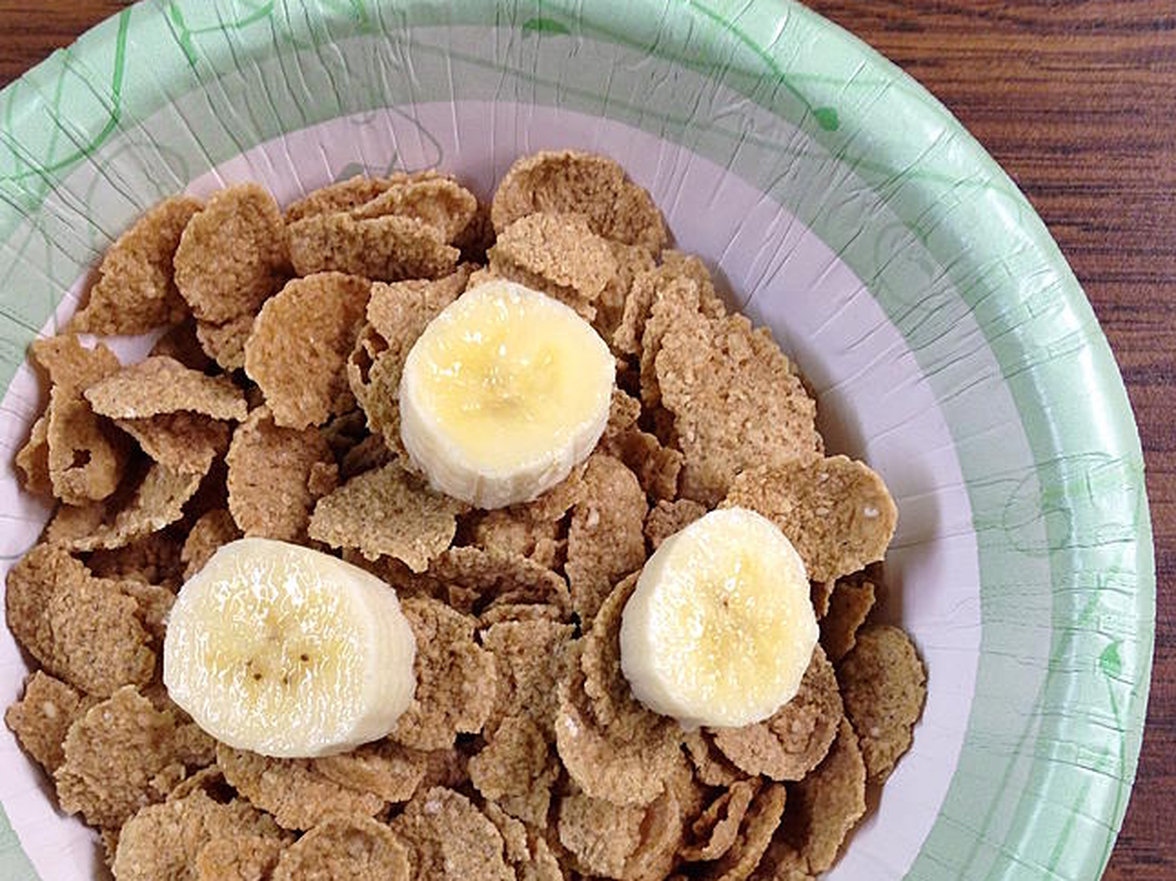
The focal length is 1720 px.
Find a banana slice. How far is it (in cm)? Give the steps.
Position in the image: (288, 650)
Edge pixels: (166, 621), (414, 683)
Span in the image = sqrt((414 - 166)^2 + (683 - 621)^2) = 256 px
Real span ≈ 3.2 cm
Distance = focal length * real span / span in the image = 1720 * 3.2 / 256 = 21.5 cm
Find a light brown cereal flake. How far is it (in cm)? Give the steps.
Position in the image: (725, 397)
Edge pixels: (659, 295), (769, 465)
Span in the image = sqrt((769 - 659)^2 + (465 - 295)^2) = 202 px
Real span ≈ 2.7 cm
Distance = focal length * real span / span in the image = 1720 * 2.7 / 202 = 23.0 cm
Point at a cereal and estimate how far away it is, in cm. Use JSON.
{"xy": [494, 610], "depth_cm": 23.2}
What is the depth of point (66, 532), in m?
0.24
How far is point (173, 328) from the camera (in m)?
0.25
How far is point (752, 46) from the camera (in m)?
0.22
